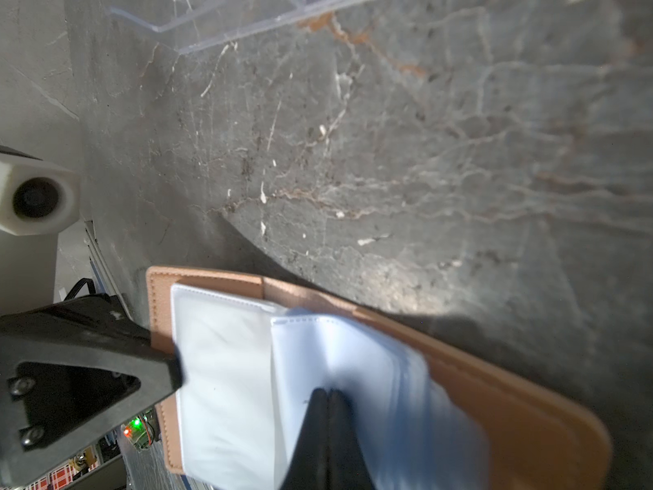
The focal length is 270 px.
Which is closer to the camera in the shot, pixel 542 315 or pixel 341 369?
pixel 542 315

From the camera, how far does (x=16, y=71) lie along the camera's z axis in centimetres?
40.1

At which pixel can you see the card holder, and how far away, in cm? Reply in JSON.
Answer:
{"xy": [504, 382], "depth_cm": 6.1}

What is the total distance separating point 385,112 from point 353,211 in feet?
0.088

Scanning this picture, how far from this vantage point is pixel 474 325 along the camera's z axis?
6.4cm

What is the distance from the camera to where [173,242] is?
198mm

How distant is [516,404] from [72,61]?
21.60 inches

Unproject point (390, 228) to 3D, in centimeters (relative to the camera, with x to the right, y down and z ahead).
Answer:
(1.8, -0.4, 7.6)

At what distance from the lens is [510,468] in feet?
0.202

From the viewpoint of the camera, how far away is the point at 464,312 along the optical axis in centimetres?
6.6

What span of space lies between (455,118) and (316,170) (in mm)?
45

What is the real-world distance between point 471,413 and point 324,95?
0.295ft

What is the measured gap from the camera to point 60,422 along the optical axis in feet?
0.441

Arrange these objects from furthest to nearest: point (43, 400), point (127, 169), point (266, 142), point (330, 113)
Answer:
point (127, 169), point (43, 400), point (266, 142), point (330, 113)

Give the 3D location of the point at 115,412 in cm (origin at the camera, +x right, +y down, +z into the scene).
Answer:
(-9.7, 7.2, 12.7)

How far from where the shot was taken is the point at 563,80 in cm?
4.8

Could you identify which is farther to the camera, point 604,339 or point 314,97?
point 314,97

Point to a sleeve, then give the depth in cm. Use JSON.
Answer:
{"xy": [229, 360], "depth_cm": 12.0}

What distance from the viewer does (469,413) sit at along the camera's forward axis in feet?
0.215
